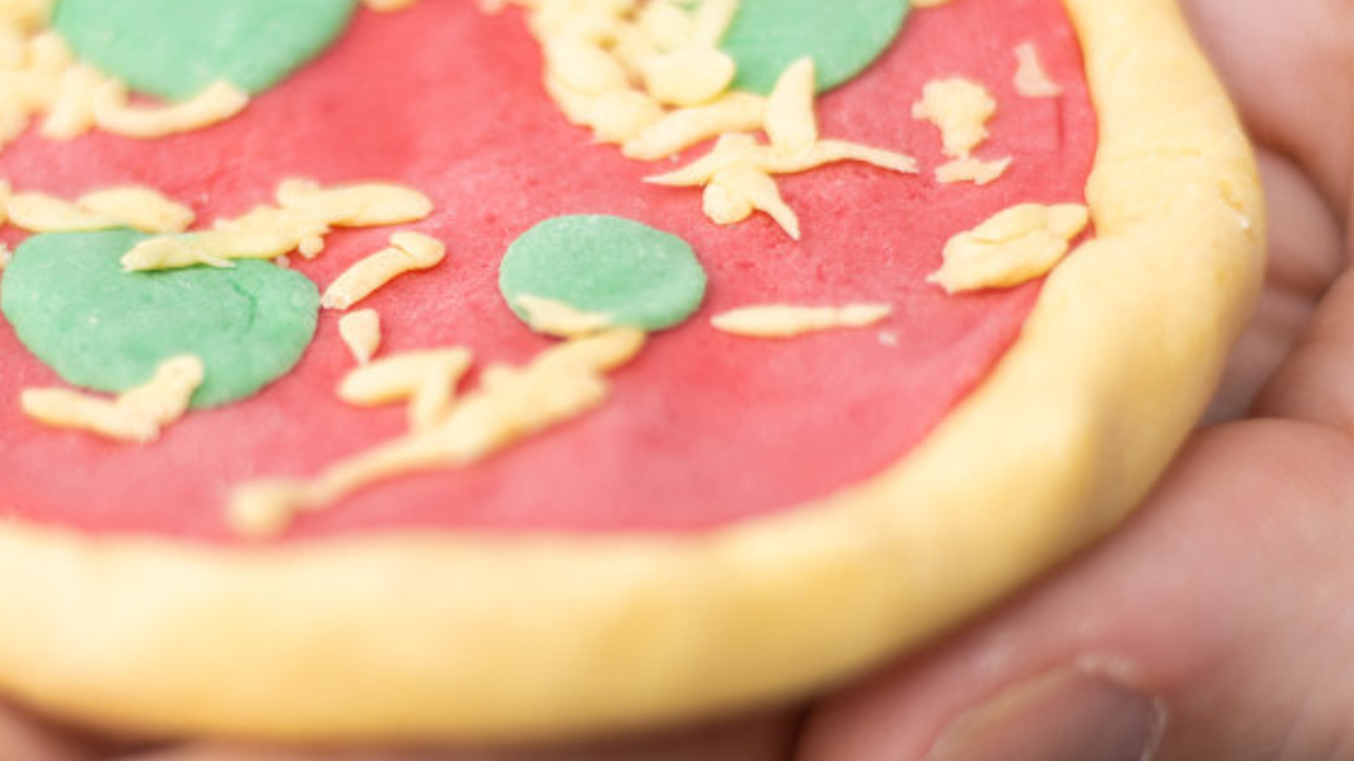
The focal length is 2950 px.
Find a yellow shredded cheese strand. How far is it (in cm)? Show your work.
Pixel: (455, 431)
Edges: (234, 526), (645, 341)
Apparent span = sqrt((645 - 234)^2 + (526 - 341)^2) = 451 px
Physical span: about 2.3 cm
Depth = focal length * physical span / apparent span = 2950 * 2.3 / 451 = 15.0 cm
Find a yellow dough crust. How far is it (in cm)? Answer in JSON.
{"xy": [426, 589], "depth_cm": 13.7}
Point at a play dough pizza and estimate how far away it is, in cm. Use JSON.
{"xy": [429, 210], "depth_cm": 16.5}
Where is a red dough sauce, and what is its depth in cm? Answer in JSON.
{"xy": [484, 190], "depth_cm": 16.6}
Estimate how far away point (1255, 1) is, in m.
0.186
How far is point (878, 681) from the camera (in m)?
0.145
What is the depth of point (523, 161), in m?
0.168
